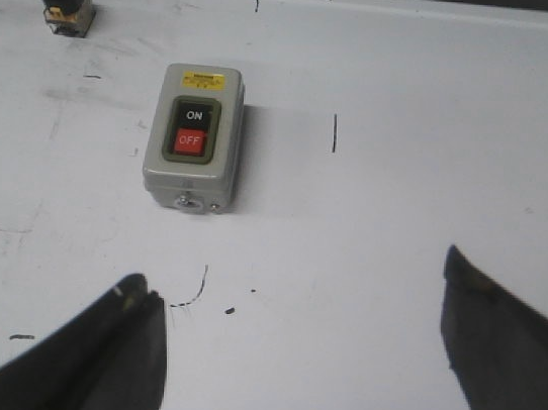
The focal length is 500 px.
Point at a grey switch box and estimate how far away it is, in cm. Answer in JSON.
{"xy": [193, 145], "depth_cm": 32.8}
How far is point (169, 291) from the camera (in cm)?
33.4
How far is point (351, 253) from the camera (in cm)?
35.3
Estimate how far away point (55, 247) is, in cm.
34.5
